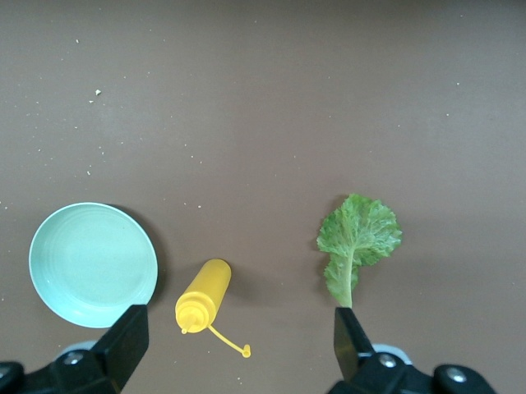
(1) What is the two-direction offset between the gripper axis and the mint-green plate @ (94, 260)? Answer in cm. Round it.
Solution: 26 centimeters to the left, 8 centimeters down.
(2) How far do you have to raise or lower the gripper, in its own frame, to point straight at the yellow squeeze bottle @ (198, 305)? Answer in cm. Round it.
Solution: 8 centimeters down.
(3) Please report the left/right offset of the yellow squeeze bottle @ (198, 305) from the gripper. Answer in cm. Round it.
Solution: 6 centimeters to the left.
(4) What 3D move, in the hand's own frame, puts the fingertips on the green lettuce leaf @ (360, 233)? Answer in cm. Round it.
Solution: 16 centimeters to the right, 3 centimeters down, 31 centimeters forward.
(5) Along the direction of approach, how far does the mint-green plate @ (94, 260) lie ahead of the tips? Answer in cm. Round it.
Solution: About 33 centimeters.
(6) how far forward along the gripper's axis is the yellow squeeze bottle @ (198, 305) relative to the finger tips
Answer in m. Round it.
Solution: About 0.18 meters.
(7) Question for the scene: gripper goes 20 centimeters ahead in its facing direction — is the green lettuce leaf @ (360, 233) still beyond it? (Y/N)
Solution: Y.
